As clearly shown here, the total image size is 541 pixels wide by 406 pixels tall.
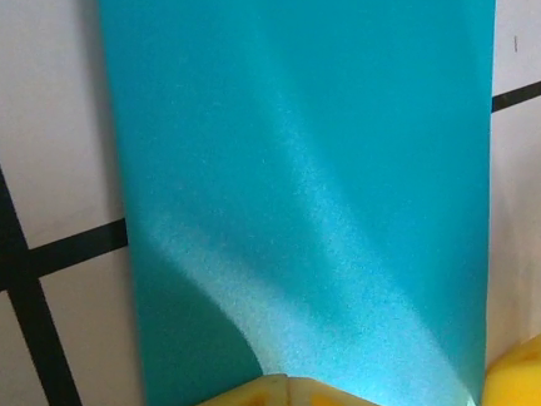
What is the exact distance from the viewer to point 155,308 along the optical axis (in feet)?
0.246

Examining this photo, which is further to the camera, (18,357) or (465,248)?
(465,248)

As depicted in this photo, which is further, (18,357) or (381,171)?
(381,171)

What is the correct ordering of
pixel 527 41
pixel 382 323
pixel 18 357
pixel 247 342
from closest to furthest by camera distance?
pixel 18 357 → pixel 247 342 → pixel 382 323 → pixel 527 41

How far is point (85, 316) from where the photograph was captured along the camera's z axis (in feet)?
0.227

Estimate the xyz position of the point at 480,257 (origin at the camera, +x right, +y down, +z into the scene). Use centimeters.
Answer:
(5.6, 1.5, 13.2)

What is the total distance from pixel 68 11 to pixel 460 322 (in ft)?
0.379

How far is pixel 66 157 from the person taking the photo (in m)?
0.065

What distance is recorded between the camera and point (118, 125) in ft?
0.224

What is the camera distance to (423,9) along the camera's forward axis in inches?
4.09

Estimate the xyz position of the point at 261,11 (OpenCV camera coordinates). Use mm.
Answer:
(-1, -30, 80)

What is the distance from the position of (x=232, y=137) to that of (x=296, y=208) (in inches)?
0.74

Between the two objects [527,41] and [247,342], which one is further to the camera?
[527,41]

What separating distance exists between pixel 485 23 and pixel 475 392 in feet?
0.331

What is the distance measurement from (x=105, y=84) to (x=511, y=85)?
0.107 m

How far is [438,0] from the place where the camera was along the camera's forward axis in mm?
106

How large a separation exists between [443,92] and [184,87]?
0.213 feet

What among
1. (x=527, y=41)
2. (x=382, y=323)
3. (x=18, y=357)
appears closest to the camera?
(x=18, y=357)

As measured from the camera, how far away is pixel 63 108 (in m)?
0.064

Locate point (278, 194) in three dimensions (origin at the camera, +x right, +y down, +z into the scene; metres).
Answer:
(0.001, -0.001, 0.087)

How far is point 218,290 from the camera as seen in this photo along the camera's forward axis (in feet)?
0.268

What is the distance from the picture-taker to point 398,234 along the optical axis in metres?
0.109
